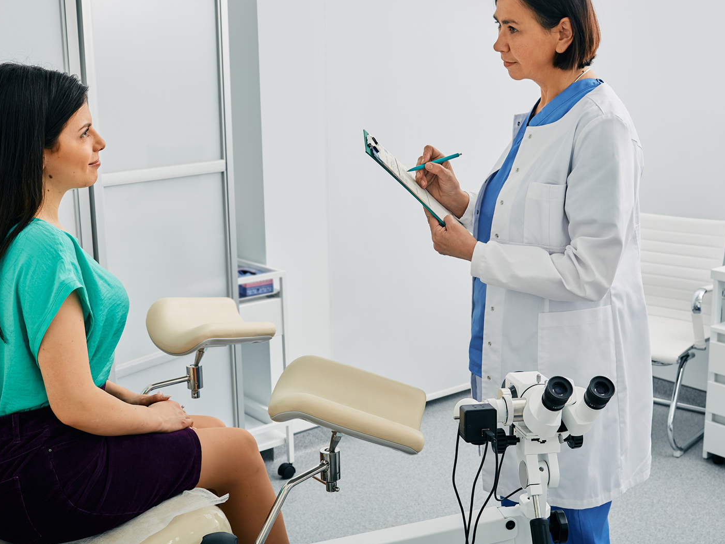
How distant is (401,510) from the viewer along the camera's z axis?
98.5 inches

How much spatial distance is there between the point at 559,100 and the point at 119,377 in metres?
1.55

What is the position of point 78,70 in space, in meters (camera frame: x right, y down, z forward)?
(-0.78, -0.55, 2.11)

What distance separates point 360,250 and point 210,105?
847 millimetres

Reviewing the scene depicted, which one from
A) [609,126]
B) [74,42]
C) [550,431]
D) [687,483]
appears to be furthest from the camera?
[687,483]

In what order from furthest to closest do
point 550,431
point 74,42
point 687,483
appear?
1. point 687,483
2. point 74,42
3. point 550,431

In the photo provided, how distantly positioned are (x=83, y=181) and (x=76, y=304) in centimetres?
26

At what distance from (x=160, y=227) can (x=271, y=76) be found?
74 centimetres

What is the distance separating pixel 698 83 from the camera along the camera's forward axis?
3.34 meters

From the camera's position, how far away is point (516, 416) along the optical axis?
1.18m

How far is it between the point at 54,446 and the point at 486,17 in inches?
100

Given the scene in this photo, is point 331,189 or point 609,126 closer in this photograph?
point 609,126

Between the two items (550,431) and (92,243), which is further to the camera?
(92,243)

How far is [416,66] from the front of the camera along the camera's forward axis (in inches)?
119

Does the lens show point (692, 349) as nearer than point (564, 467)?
No

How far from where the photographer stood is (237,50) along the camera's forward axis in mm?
2899

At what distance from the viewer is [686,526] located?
241 cm

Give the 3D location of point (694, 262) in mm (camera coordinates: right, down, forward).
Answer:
(1403, -40, 3220)

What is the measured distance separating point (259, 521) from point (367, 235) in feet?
5.47

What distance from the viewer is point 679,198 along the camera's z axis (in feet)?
11.4

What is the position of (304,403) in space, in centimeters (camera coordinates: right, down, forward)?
(-10, 22, 132)

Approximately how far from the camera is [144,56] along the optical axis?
2290 mm

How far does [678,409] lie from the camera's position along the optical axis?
3.34 meters
